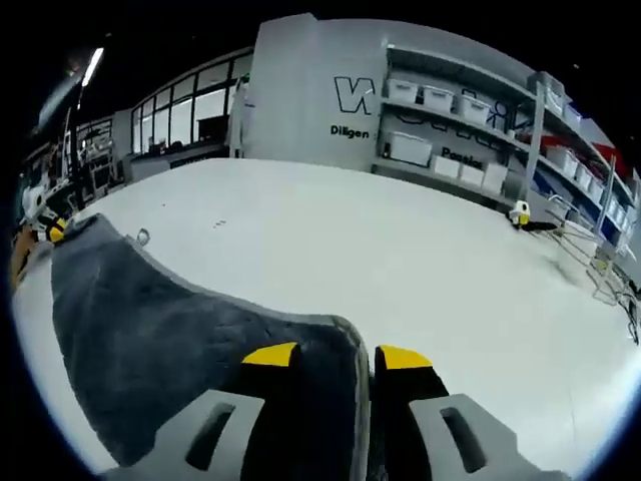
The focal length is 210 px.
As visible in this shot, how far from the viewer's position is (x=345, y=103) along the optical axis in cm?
201.5

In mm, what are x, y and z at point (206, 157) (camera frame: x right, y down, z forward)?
(-1484, -1092, 2033)

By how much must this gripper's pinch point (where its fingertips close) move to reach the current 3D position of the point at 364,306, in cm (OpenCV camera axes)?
(1.8, -0.5, 5.7)

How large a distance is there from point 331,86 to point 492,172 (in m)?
1.985

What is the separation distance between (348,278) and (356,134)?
237.7 cm

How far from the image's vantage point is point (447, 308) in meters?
0.188

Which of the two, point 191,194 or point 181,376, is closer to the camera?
point 181,376

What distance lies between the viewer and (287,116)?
7.187ft

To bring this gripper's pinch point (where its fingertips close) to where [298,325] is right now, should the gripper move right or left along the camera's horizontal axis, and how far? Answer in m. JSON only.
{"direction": "left", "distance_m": 0.035}

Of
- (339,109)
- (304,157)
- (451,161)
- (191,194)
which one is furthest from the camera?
(304,157)

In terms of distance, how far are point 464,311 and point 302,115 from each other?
2.647m

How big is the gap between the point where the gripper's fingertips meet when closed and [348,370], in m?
0.024

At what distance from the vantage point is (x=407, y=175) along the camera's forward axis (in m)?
2.097

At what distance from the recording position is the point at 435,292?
0.208 metres

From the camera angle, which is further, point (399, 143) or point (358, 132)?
point (358, 132)

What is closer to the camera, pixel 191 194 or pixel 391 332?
pixel 391 332

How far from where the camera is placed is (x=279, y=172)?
2.040 feet

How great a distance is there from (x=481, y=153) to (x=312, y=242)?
8.327 ft

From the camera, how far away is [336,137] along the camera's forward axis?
7.358ft

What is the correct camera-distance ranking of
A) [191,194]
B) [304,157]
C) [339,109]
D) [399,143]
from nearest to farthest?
[191,194] < [399,143] < [339,109] < [304,157]

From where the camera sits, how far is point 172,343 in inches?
4.50

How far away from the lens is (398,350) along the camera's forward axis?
0.328 feet

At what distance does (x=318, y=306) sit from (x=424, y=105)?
2.007 meters

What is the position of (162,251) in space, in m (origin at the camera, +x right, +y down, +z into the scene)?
(-0.222, 0.002, 0.214)

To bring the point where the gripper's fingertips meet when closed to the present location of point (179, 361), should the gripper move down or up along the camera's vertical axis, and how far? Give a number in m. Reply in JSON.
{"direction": "down", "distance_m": 0.022}

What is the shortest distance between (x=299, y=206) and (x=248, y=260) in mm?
181

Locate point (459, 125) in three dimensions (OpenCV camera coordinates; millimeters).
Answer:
(1407, -1369, 1734)
